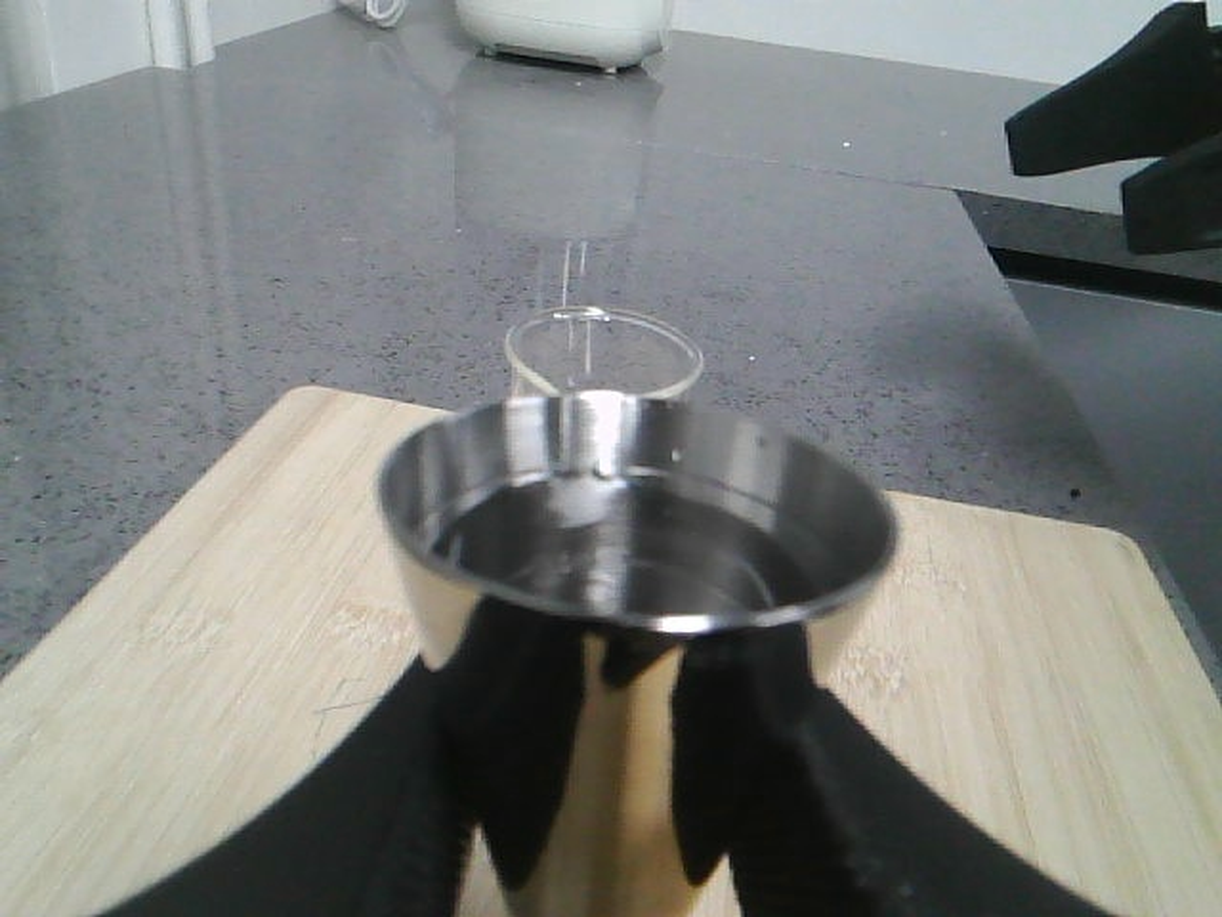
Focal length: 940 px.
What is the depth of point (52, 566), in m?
0.257
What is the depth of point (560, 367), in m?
0.259
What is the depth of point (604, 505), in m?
0.113
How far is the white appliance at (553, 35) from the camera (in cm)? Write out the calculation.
Physical size ≈ 18.8 cm
Opposite edges: (472, 35), (667, 35)
Size in the image = 667 − 472 = 195 px
Depth = focal length × physical size ÷ size in the image = 940 × 18.8 ÷ 195 = 90.6 cm
